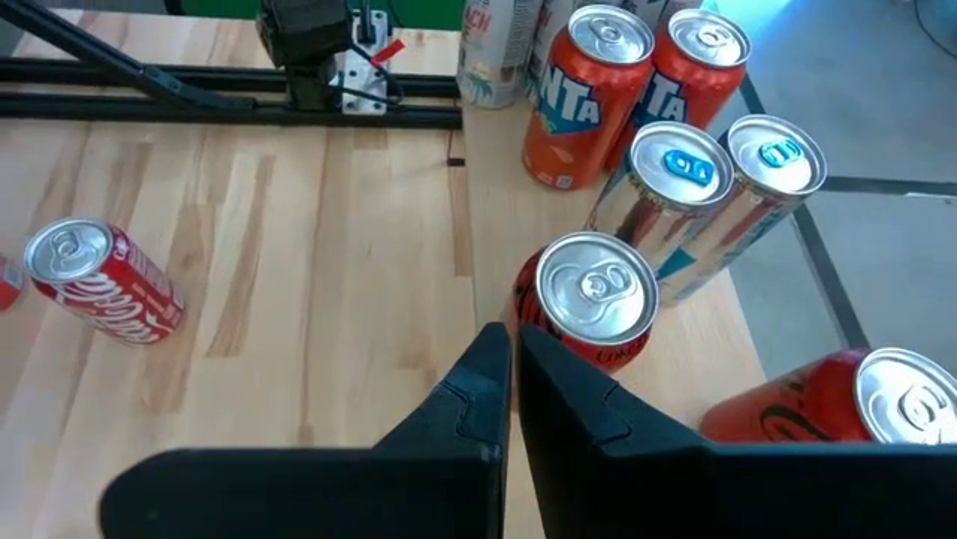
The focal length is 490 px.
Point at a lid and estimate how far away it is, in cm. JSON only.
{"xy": [595, 285], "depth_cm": 21.0}
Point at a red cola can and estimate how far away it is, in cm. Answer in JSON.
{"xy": [91, 270], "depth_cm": 33.6}
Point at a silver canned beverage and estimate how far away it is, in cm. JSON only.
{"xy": [669, 184], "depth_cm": 22.8}
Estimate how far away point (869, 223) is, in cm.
174.1
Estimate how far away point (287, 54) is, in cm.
47.6
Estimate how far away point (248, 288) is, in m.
0.472
